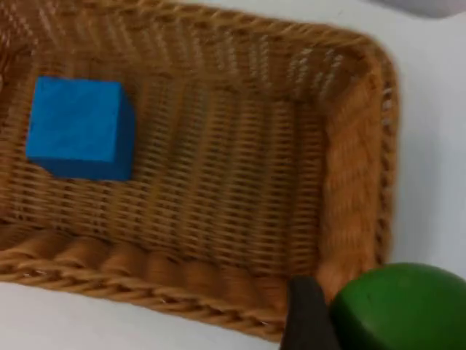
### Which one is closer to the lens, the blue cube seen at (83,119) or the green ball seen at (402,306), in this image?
Closer: the green ball

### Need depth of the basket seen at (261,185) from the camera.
Approximately 300 millimeters.

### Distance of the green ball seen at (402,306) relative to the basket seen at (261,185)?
~201 millimeters

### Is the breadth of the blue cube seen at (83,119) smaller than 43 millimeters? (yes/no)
No.

